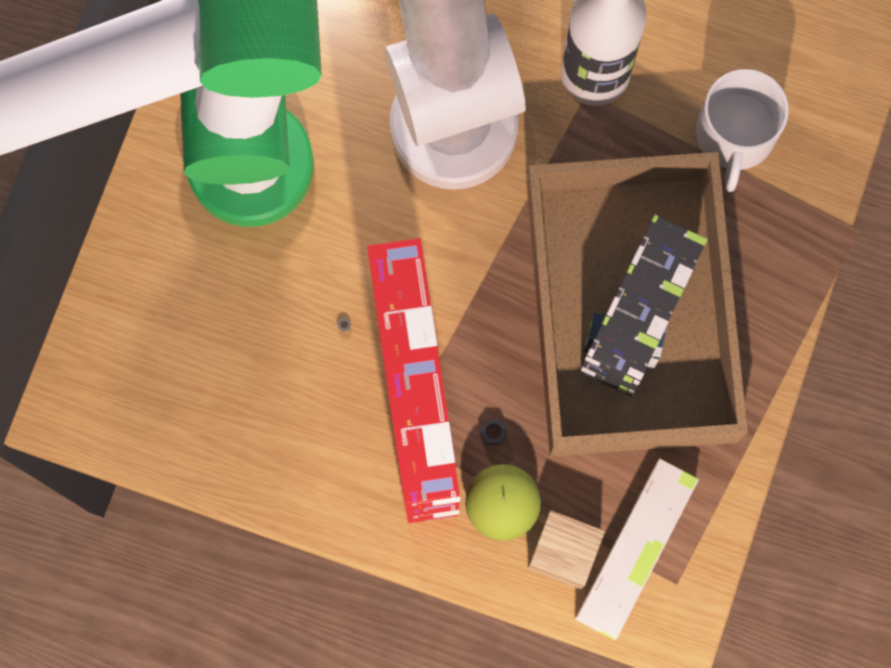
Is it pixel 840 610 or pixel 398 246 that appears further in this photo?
pixel 840 610

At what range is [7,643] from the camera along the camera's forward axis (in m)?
2.749

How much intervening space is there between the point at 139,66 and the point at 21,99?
0.131 metres

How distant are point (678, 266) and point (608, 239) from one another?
135 millimetres

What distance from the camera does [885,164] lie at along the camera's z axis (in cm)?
288.3

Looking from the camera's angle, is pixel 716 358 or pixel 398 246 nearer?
pixel 398 246

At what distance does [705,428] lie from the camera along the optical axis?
2061mm

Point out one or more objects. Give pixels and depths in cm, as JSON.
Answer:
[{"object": "box", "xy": [637, 549], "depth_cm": 207.5}]

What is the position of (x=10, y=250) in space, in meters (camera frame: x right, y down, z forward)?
(-0.417, -0.080, 1.922)

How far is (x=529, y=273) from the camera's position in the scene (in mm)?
2169

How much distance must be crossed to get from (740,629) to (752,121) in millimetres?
849

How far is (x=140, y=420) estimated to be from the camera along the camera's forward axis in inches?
84.21

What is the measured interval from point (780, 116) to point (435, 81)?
412 mm

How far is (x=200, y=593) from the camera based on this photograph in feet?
9.063

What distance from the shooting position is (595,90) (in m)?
2.154

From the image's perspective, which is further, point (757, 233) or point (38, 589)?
point (38, 589)

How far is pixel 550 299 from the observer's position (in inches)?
85.07

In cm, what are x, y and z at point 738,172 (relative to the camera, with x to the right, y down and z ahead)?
(31.0, -17.1, 212.3)
